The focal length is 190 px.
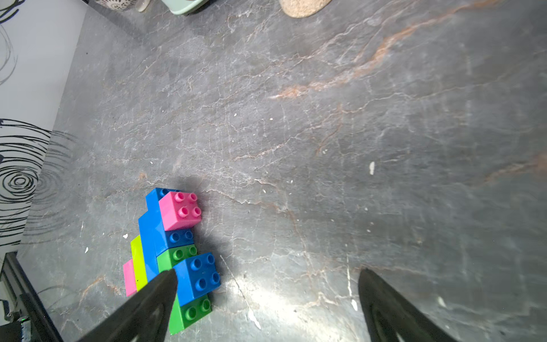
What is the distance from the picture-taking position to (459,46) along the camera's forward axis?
127 mm

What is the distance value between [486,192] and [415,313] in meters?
0.093

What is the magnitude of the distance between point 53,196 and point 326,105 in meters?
0.611

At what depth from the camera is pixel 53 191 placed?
0.439 meters

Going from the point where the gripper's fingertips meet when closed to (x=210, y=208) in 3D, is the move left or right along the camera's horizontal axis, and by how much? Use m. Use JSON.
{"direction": "left", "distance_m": 0.063}

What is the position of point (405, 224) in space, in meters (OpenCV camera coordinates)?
(0.090, 0.033, 0.126)

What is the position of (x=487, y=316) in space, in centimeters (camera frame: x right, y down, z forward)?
(11.8, 7.3, 10.3)

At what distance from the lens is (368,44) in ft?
0.511

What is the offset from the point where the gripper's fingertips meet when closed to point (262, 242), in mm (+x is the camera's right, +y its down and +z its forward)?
(-6, 9, 77)

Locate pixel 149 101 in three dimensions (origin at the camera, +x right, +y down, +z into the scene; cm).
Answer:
(-18.7, -10.1, 30.2)

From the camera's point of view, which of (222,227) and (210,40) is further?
(210,40)

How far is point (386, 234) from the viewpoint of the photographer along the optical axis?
0.425ft

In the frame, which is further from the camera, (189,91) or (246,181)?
(189,91)

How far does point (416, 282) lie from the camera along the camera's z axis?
0.118 meters

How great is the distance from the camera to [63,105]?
0.509 m

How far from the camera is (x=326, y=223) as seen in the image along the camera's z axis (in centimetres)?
14.9

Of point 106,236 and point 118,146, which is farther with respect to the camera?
point 118,146

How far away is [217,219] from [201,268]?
4.4 centimetres

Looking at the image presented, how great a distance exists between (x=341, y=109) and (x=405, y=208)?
8.3cm

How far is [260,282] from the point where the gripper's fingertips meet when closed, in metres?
0.082

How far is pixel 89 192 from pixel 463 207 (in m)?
0.504

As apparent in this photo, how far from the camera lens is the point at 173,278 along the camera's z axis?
0.310ft

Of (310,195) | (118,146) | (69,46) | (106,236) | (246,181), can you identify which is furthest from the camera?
(69,46)

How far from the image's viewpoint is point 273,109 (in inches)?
7.45

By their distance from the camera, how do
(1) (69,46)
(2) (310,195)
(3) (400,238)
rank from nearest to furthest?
1. (3) (400,238)
2. (2) (310,195)
3. (1) (69,46)

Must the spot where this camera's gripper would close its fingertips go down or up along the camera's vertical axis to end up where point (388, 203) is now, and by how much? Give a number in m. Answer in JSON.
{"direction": "up", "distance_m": 0.029}

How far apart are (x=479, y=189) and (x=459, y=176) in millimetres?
11
